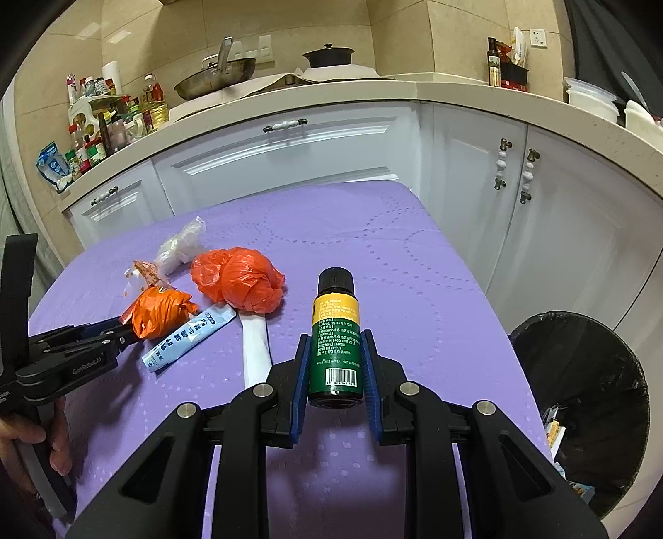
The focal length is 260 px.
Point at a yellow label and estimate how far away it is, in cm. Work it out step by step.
Pixel: (330, 306)
Endpoints: (313, 308), (358, 308)
Size in pixels = 358 − 313 = 45 px
True size ≈ 2.1 cm
Distance from the camera = focal length × true size / size in pixels = 260 × 2.1 / 45 = 12.1 cm
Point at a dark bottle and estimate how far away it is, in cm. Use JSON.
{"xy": [335, 379], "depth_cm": 9.6}
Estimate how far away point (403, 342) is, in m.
0.158
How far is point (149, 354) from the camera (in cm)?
14.7
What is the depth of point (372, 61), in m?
0.918
